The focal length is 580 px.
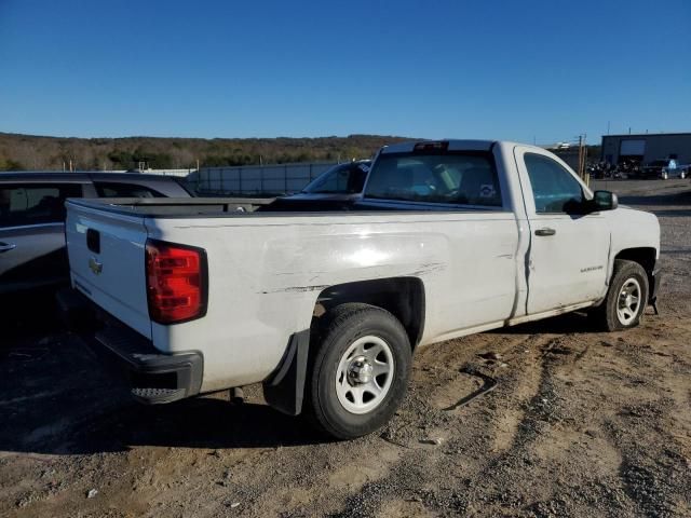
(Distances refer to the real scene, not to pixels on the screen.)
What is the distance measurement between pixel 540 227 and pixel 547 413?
1.47 meters

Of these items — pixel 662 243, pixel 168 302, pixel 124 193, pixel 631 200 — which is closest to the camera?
pixel 168 302

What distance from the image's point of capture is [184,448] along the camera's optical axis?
357 cm

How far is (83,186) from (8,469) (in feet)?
10.5

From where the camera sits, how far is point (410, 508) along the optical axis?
2898 millimetres

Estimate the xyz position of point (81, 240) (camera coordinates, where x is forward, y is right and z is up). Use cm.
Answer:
(400, -181, 13)

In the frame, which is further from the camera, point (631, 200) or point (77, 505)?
point (631, 200)

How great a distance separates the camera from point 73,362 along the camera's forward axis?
16.5 ft

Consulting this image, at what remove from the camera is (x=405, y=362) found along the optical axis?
148 inches

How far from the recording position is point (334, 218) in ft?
10.9

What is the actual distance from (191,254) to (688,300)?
6799mm

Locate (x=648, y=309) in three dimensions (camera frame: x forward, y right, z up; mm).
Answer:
(7023, 3639, -603)

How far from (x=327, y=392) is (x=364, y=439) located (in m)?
0.50

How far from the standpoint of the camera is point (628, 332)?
5938 millimetres

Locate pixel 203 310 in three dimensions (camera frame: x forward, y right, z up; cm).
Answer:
(291, -71, -26)

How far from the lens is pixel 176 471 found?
3.29 m

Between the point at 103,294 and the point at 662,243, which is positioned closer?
the point at 103,294

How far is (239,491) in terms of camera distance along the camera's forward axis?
308cm

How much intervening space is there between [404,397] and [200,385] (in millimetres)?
1510

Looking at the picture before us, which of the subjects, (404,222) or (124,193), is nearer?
(404,222)

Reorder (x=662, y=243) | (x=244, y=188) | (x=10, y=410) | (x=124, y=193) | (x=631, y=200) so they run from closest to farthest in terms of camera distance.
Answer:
(x=10, y=410) < (x=124, y=193) < (x=662, y=243) < (x=631, y=200) < (x=244, y=188)

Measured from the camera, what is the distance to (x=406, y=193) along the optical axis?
5297 millimetres

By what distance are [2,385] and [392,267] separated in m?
3.22
